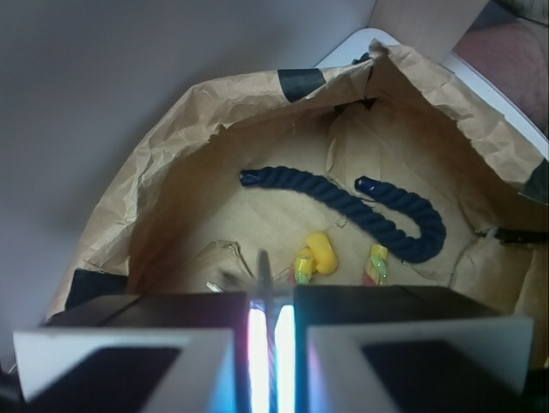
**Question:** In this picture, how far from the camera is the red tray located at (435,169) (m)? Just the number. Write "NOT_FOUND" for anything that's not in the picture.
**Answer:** NOT_FOUND

**Question:** Range to the spot at (84,277) (m)? Just the number.
**Answer:** 0.121

**Question:** What's the distance from my viewpoint to the spot at (478,235) (m)? Just the number.
**Answer:** 0.212

**Question:** camera to the yellow-green-pink twisted toy located at (377,264) distance pls
I need it in m. Just the number. Write "NOT_FOUND" for anything that's not in the picture.
**Answer:** 0.212

